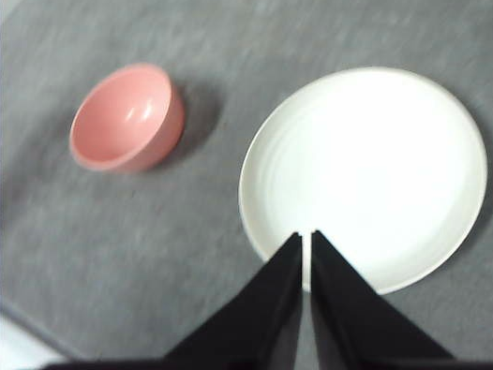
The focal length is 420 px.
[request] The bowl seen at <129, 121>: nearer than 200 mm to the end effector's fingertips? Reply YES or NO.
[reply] NO.
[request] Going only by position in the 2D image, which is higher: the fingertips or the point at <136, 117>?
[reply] The point at <136, 117>.
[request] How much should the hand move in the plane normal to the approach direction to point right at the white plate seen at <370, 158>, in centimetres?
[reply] Right by 5.7 cm / down by 7.3 cm.
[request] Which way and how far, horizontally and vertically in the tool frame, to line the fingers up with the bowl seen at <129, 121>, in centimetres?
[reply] Left by 19.9 cm / down by 7.8 cm.
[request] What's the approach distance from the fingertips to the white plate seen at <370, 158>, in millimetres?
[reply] 233 mm.
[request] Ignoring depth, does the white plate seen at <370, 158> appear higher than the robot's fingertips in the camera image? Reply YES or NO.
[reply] YES.
